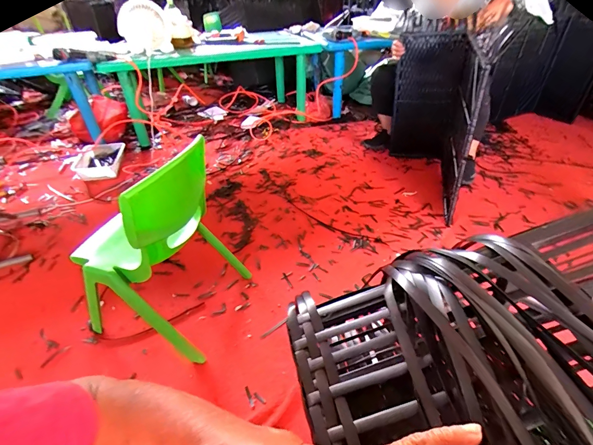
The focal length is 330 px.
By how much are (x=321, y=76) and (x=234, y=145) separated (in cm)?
97.7

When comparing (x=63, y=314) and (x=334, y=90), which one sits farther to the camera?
(x=334, y=90)

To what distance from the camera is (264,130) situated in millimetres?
2001

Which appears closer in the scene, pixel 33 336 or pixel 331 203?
pixel 33 336

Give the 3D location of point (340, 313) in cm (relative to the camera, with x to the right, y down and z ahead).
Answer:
(4.1, 8.5, 30.3)

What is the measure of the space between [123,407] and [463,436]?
24.4 cm

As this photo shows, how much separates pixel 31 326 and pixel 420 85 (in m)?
1.87

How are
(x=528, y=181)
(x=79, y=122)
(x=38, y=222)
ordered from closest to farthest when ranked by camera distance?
(x=38, y=222)
(x=528, y=181)
(x=79, y=122)

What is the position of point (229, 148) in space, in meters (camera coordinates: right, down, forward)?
(-0.385, -0.421, 1.864)

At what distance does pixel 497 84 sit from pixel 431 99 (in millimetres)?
787

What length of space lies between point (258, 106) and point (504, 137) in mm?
1643

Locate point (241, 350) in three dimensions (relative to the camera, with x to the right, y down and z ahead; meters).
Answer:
(-0.156, 0.364, 0.925)

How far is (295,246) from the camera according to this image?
1221 millimetres

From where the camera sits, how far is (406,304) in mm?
285

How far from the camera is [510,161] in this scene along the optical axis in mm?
1783

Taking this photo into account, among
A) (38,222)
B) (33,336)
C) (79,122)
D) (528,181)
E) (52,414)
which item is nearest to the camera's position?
(52,414)

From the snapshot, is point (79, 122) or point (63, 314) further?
point (79, 122)

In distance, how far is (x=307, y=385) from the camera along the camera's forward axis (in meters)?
0.26

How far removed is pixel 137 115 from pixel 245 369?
4.813ft

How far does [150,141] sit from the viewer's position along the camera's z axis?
189.5cm

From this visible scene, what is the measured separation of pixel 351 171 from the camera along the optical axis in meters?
1.68

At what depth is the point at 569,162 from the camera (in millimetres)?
1773

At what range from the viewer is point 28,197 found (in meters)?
1.51
